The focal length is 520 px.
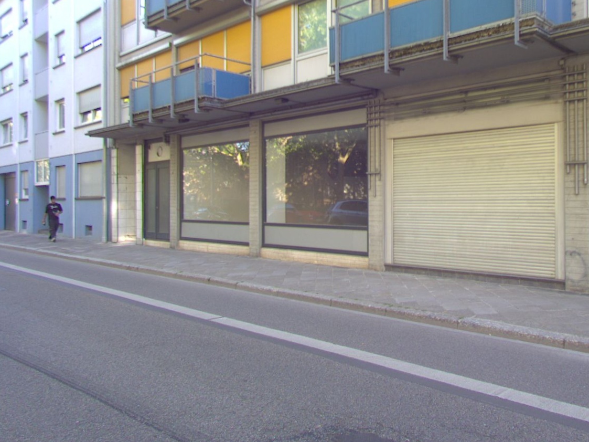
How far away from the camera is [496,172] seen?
28.0 feet

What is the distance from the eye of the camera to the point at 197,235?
51.1 ft

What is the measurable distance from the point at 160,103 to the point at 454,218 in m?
8.50

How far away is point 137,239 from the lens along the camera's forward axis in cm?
1812

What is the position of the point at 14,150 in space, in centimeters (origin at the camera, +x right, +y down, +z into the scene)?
(-1402, -350, 2827)

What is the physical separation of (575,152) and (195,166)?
11.7 metres

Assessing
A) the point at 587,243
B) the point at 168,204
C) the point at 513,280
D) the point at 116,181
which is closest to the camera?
the point at 587,243

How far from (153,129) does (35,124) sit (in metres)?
12.7

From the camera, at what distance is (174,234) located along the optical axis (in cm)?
1640

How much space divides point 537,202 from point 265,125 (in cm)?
719

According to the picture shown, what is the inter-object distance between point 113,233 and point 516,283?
49.6 ft

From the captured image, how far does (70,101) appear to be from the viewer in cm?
2240

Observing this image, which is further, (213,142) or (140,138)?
(140,138)

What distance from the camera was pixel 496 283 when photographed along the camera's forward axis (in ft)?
27.9

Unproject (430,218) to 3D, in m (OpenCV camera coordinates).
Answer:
(2.54, -0.05, 9.54)

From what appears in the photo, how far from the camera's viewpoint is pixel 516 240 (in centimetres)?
832

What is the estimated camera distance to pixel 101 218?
2035cm

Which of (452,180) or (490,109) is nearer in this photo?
(490,109)

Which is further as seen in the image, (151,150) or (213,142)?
(151,150)

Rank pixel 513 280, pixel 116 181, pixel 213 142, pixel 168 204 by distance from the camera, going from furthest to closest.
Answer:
pixel 116 181 > pixel 168 204 > pixel 213 142 > pixel 513 280

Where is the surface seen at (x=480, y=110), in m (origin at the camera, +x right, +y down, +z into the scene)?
(3.21, -1.86, 8.66)

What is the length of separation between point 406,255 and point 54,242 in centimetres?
1656

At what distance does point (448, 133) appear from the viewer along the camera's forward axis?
9252 mm
